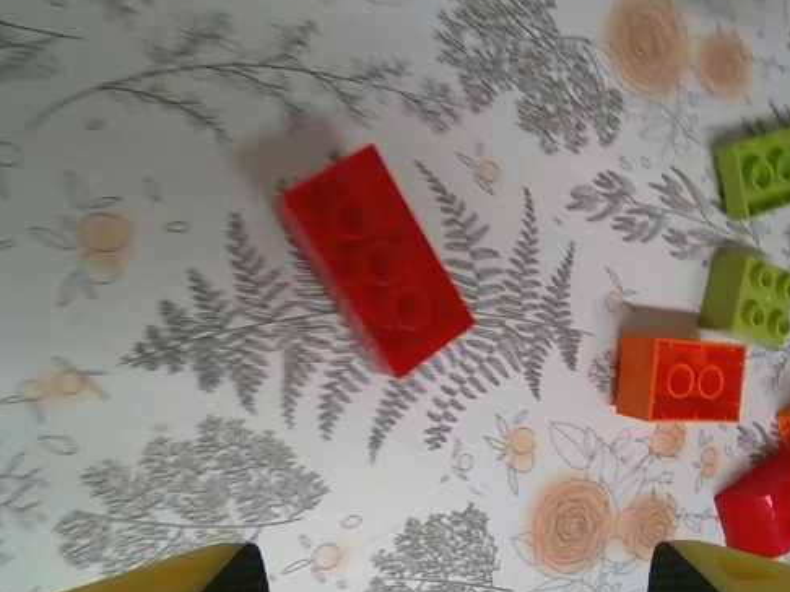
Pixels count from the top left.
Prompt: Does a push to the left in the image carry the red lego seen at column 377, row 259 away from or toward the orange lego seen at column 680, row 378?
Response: away from

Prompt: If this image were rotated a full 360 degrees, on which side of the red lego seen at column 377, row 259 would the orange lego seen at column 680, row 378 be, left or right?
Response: right

